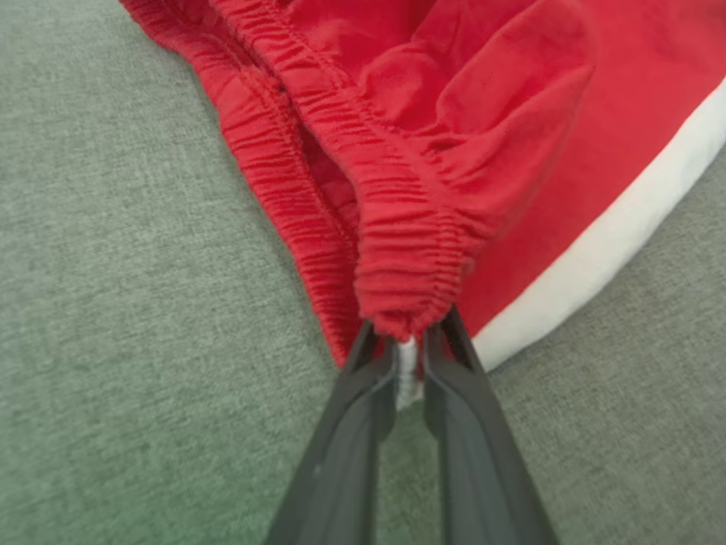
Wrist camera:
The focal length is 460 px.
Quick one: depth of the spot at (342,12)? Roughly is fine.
139 mm
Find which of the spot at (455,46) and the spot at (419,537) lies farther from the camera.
the spot at (455,46)
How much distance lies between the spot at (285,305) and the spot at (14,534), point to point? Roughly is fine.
62 mm
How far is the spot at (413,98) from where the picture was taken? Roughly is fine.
123 mm
